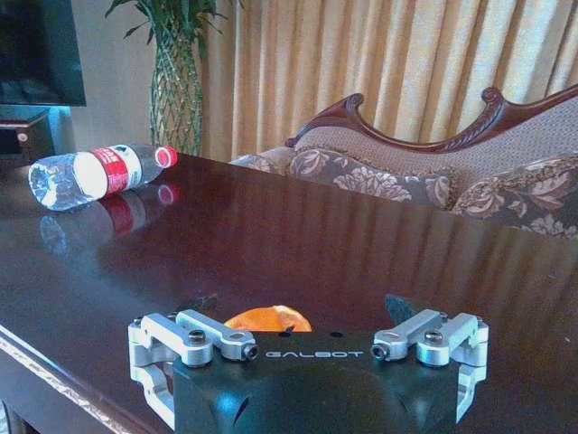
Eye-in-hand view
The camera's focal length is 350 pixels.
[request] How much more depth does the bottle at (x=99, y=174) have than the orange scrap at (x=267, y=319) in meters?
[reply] 0.21 metres.
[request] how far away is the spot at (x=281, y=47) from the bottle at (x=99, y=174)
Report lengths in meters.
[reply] 2.14 metres.
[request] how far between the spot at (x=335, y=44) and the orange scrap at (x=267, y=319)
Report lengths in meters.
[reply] 2.22 metres.
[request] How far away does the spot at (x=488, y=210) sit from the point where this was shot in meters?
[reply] 1.25 metres.
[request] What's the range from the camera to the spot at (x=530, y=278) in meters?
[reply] 0.35 metres.
